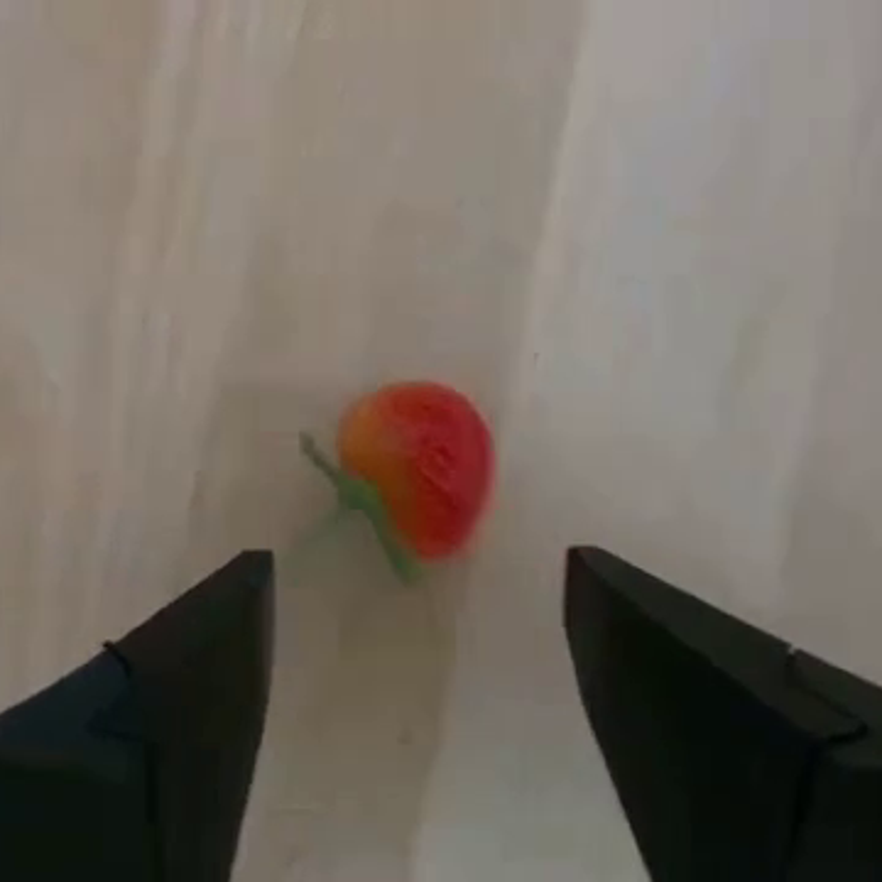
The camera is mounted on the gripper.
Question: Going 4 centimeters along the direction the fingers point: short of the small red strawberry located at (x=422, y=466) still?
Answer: no

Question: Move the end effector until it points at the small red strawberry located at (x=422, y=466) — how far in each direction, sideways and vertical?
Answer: 0.2 centimeters right; 0.8 centimeters up

